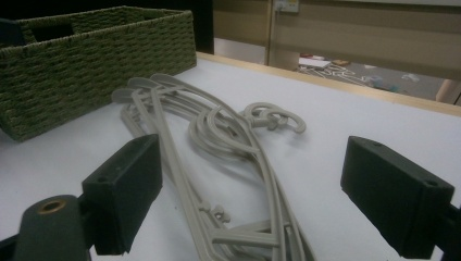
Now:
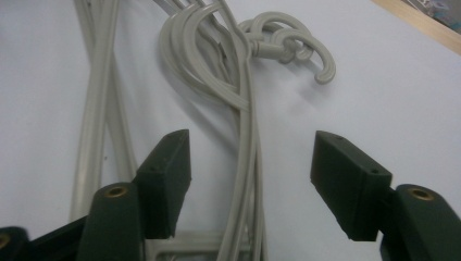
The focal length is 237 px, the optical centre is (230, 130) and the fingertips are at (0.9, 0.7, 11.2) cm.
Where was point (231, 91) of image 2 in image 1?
[246, 146]
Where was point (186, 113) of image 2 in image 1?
[219, 171]
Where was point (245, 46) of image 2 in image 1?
[245, 122]
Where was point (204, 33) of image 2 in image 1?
[217, 123]
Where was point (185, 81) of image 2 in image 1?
[212, 151]
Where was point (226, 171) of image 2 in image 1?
[258, 198]
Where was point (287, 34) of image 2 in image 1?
[268, 112]
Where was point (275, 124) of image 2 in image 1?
[279, 164]
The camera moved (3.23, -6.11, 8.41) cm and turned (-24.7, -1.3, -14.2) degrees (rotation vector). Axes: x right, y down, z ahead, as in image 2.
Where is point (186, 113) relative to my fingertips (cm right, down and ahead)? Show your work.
In image 1: (219, 171)
Lens distortion: small
Without the rotation = (219, 171) rotated by (24.7, 1.3, 14.2) degrees = (227, 65)
Parallax in y = 65 - 113 = -48 px
Pixels from centre = 65 - 130 = -65 px
Depth = (focal length × move down - pixels from centre × move ahead) / parallax = (237 × (-6.11) - (-65) × 8.41) / (-48) = (-1448.07 - (-546.65)) / (-48) = -901.42 / (-48) = 18.8 cm
Right of the camera = (x - centre x) × depth / focal length = (186 - 230) × 18.8 / 237 = -3.5 cm
Down from the camera = (y - centre y) × depth / focal length = (113 - 130) × 18.8 / 237 = -1.3 cm
Offset = (right, down, depth) - fingertips = (-3.5, -1.3, 18.8) - (0.9, 0.7, 11.2) = (-4.4, -2.0, 7.6) cm
Between the fingers? no
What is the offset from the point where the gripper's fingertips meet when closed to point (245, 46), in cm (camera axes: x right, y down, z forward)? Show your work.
In image 1: (245, 122)
Lens distortion: small
Without the rotation = (245, 122) rotated by (24.7, 1.3, 14.2) degrees = (268, 18)
Parallax in y = 18 - 46 = -28 px
Pixels from centre = 18 - 130 = -112 px
Depth = (focal length × move down - pixels from centre × move ahead) / parallax = (237 × (-6.11) - (-112) × 8.41) / (-28) = (-1448.07 - (-941.92)) / (-28) = -506.15 / (-28) = 18.1 cm
Right of the camera = (x - centre x) × depth / focal length = (245 - 230) × 18.1 / 237 = 1.1 cm
Down from the camera = (y - centre y) × depth / focal length = (46 - 130) × 18.1 / 237 = -6.4 cm
Offset = (right, down, depth) - fingertips = (1.1, -6.4, 18.1) - (0.9, 0.7, 11.2) = (0.2, -7.1, 6.9) cm
Between the fingers? no
